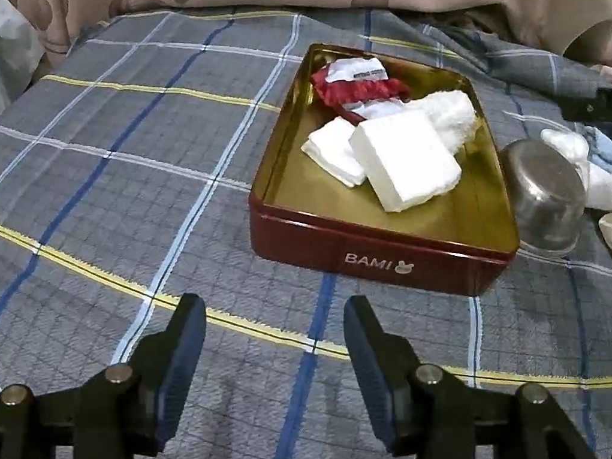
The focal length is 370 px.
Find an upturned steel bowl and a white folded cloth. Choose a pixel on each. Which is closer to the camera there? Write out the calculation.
Upturned steel bowl: pixel (544, 198), depth ≈ 24.0 cm
White folded cloth: pixel (334, 153), depth ≈ 28.8 cm
Compare the depths: 24.0 < 28.8
Closer: upturned steel bowl
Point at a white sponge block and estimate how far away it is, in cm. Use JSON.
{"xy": [406, 159], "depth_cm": 26.1}
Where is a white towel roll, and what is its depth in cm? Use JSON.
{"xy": [451, 111], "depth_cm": 29.1}
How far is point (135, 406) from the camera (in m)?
0.069
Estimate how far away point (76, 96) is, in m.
0.375
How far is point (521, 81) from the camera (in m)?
0.396
